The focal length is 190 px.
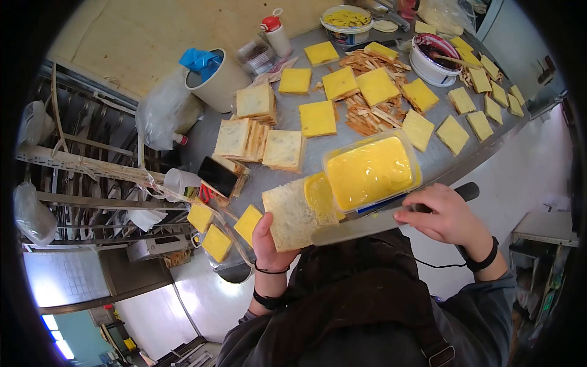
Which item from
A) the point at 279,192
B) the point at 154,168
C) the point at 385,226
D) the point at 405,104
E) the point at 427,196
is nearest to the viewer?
the point at 427,196

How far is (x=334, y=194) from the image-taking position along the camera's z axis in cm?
51.2

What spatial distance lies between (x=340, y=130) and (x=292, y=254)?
0.42 metres

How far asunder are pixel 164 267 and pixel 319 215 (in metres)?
2.08

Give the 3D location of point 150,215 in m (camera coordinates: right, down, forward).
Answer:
(-0.607, 0.108, 0.587)

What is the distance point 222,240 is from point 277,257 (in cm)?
36.9

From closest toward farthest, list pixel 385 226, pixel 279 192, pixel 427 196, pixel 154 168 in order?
pixel 427 196
pixel 385 226
pixel 279 192
pixel 154 168

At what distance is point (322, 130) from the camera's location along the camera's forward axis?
1.783 feet

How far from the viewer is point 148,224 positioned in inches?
23.49

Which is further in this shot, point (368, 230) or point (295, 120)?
point (295, 120)

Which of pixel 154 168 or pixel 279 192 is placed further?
pixel 154 168

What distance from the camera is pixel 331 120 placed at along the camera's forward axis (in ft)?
1.78

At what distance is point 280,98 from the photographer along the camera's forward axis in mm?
627

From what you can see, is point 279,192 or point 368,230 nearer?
point 368,230

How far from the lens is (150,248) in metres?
1.02

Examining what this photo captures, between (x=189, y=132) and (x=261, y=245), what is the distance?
0.69 meters

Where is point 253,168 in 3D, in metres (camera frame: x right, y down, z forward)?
(-0.152, -0.069, 0.626)

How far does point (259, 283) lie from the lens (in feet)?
1.07

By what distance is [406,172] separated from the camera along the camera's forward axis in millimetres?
468

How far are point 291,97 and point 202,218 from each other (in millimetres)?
552

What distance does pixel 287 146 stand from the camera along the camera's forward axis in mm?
528

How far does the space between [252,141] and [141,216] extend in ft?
1.92

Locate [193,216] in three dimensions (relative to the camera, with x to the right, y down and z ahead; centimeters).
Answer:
(-39.7, 10.4, 63.2)
